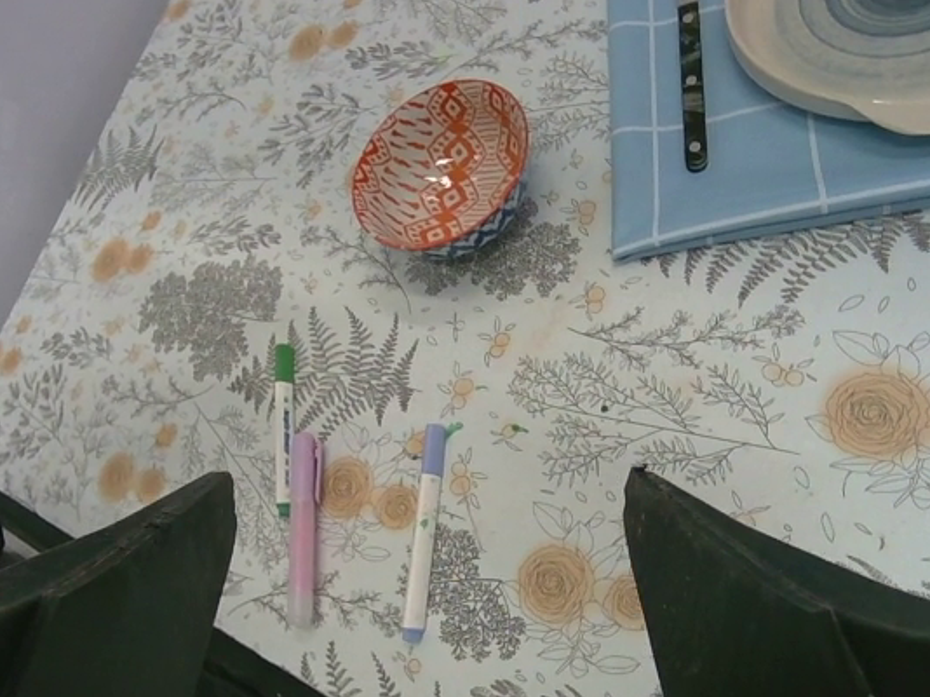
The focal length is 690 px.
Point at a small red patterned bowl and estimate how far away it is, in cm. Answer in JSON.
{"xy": [438, 192], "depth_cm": 45.7}
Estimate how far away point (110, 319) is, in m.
0.597
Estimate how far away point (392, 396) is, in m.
0.436
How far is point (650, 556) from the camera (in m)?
0.131
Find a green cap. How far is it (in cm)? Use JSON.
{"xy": [283, 358], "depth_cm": 48.2}
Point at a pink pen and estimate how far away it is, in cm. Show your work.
Location: (305, 480)
Endpoints: (303, 626), (306, 433)
Size in the image = √((306 - 303)² + (626 - 433)²) = 193 px
Physical size ≈ 11.6 cm
Distance from the camera = focal length · physical size / size in the image = 690 · 11.6 / 193 = 41.5 cm
